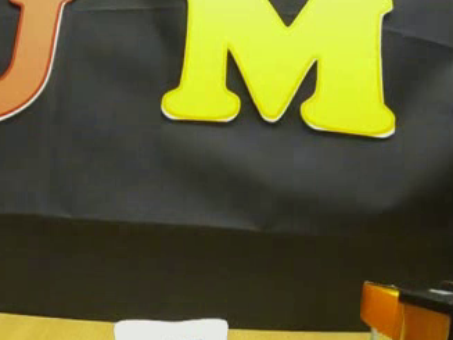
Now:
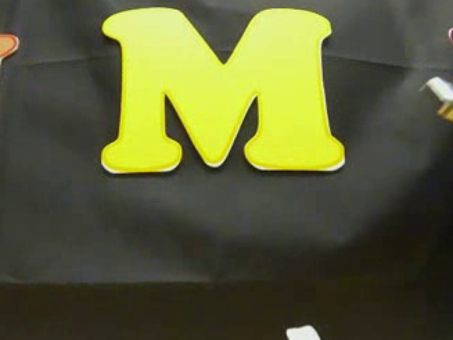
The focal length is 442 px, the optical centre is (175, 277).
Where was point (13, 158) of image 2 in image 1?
[72, 98]
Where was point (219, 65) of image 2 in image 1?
[283, 27]
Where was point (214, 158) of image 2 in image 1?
[271, 114]
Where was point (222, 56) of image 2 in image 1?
[286, 19]
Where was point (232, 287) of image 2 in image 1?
[276, 239]
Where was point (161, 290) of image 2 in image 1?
[209, 236]
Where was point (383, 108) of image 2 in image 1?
[435, 86]
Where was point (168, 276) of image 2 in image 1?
[217, 223]
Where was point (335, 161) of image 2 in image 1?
[387, 129]
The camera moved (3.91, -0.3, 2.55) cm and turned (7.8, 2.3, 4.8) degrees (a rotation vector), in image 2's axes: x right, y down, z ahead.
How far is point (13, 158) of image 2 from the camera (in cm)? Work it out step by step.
Match in image 1: (72, 98)
Lens distortion: too large to triangulate
Depth by eye ≈ 56.3 cm
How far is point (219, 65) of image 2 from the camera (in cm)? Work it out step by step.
Match in image 1: (283, 27)
Lens distortion: too large to triangulate
Depth by eye ≈ 55.8 cm
